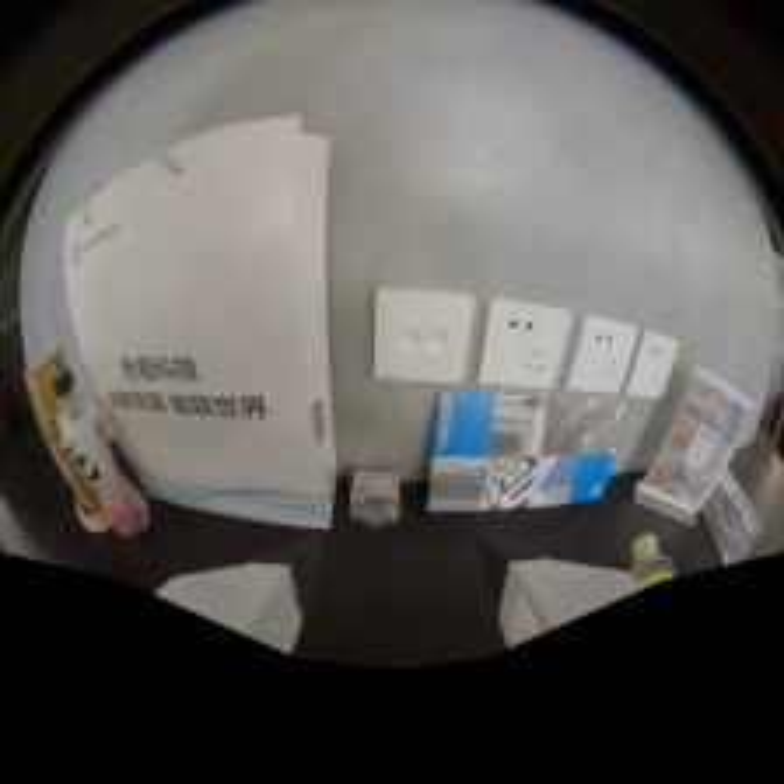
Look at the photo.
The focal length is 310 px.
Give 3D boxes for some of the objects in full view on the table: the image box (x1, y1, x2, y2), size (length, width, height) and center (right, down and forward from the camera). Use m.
- small clear plastic box: [350, 469, 402, 528], [0.059, 0.053, 0.027], [-0.019, 0.117, 0.323] m

